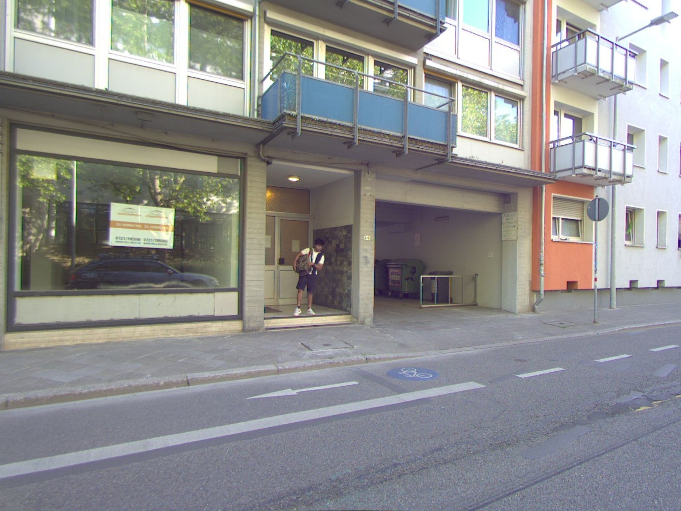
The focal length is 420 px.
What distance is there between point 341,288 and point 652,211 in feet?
42.8

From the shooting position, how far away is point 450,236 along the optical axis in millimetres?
14478

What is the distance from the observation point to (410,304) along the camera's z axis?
12.6 metres

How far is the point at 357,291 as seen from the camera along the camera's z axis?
9441 mm

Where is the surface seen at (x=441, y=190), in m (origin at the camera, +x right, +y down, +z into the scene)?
(2.74, -1.70, 11.30)

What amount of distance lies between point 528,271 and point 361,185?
610 centimetres

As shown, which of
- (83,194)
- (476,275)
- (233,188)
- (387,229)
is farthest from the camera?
(387,229)

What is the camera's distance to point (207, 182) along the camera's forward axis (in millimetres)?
9108

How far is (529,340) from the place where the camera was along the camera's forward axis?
8.25 metres

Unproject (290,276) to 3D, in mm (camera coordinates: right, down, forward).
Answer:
(-1336, 541, 11322)

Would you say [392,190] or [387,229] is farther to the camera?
[387,229]

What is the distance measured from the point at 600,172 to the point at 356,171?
24.8 ft

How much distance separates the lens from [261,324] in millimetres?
8479

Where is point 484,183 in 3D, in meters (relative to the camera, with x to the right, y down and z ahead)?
(3.93, -1.88, 11.30)

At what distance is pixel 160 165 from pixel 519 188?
31.0ft

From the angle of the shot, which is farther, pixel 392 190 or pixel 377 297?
pixel 377 297

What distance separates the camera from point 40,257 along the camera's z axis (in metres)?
11.1

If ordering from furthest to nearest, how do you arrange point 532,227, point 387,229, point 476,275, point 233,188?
point 387,229 > point 476,275 > point 532,227 > point 233,188

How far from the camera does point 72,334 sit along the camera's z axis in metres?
6.99

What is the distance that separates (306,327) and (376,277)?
817 centimetres

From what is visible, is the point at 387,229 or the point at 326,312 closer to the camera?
the point at 326,312

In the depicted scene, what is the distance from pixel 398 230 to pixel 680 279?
1161 centimetres

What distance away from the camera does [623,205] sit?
583 inches
